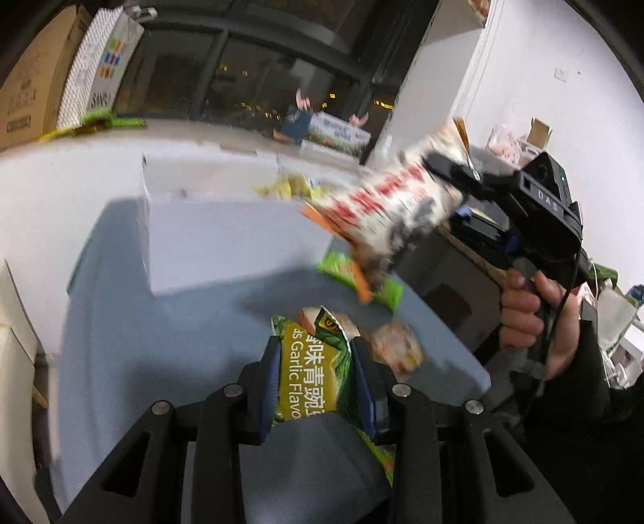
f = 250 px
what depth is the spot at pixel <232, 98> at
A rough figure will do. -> 0.77 meters
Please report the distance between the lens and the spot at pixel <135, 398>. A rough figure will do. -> 0.15 meters
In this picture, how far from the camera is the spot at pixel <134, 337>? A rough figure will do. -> 0.19 meters
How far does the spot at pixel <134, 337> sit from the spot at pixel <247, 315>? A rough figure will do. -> 0.13 meters
